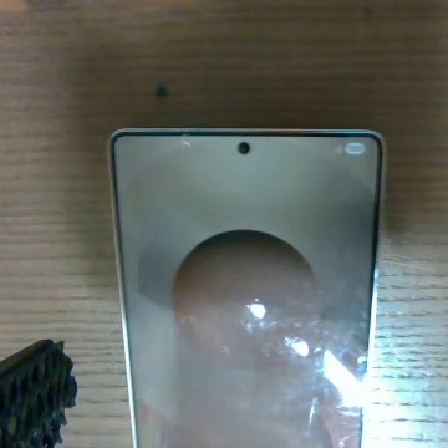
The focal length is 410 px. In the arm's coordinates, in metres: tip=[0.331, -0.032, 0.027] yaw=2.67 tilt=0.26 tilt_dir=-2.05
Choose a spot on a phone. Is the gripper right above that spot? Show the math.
Phone: pixel (247, 204)
Going straight down, the gripper lands at: (269, 318)
Offset right in the image ~ -0.007 m
Offset up in the image ~ 0.035 m
Image right, in the arm's axes = (cos(yaw), sin(yaw)) = (cos(2.67), sin(2.67)) = (-0.891, 0.454)
Image up, in the arm's axes = (-sin(yaw), cos(yaw)) = (-0.454, -0.891)
Move = offset right * image right + offset up * image up = -0.007 * (-0.891, 0.454) + 0.035 * (-0.454, -0.891) = (-0.010, -0.034) m
Target = tip + move = (0.331, -0.032) + (-0.010, -0.034) = (0.321, -0.066) m
Length of the move = sqrt((-0.010)**2 + (-0.034)**2) = 0.035 m
Lined up (within 0.02 m)? 0.035 >= 0.02, so no
